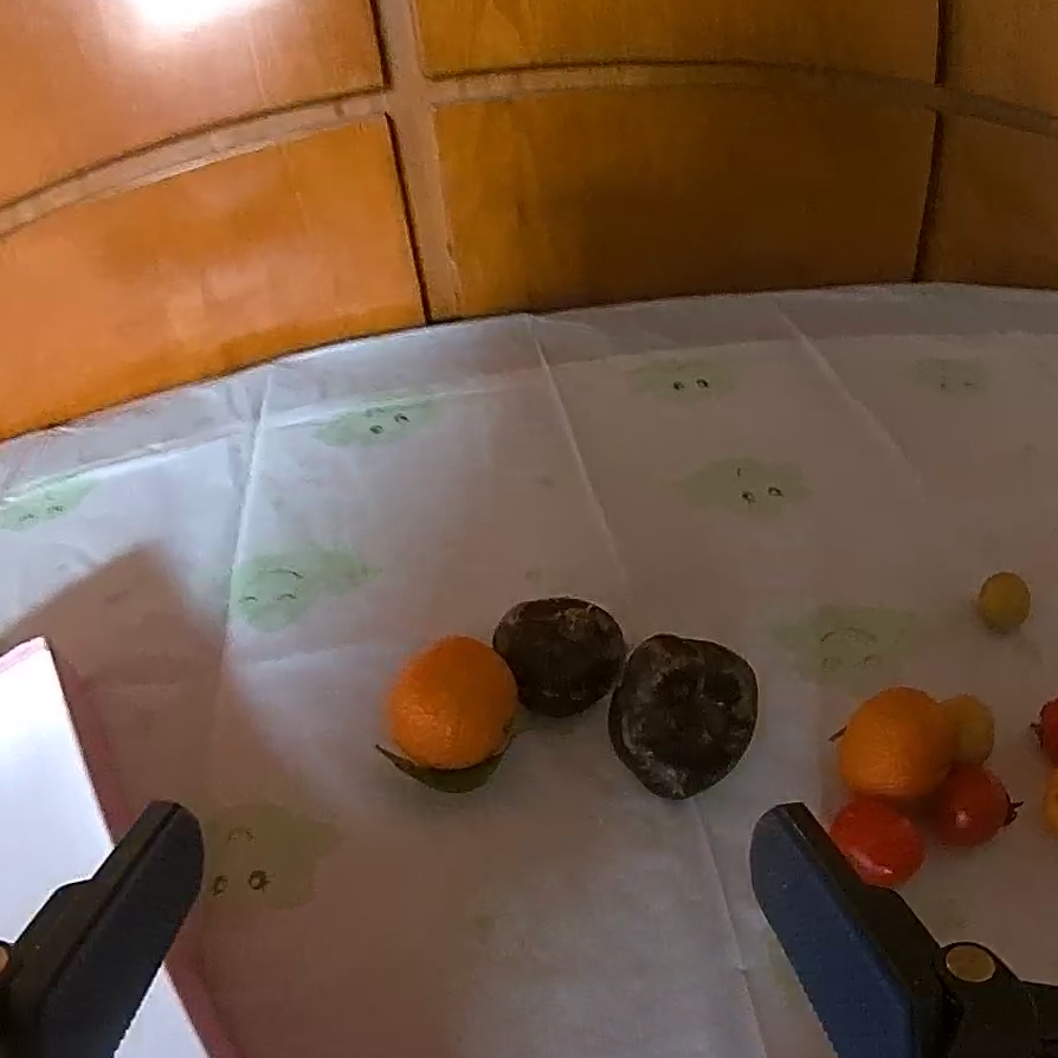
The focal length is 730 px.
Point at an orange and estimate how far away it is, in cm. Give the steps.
Pixel: (451, 702)
Endpoints: (452, 636), (452, 769)
Span in the image = 769 - 636 = 133 px
Actual span ~ 4.1 cm
Depth = focal length * actual span / span in the image = 730 * 4.1 / 133 = 22.5 cm
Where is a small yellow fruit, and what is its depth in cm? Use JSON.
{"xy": [1001, 599], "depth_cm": 24.2}
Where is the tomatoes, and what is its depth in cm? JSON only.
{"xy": [972, 802], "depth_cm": 18.3}
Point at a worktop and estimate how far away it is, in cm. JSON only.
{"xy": [555, 972], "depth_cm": 18.5}
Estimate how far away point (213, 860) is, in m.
0.218
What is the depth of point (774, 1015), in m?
0.167
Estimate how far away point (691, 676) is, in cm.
21.0
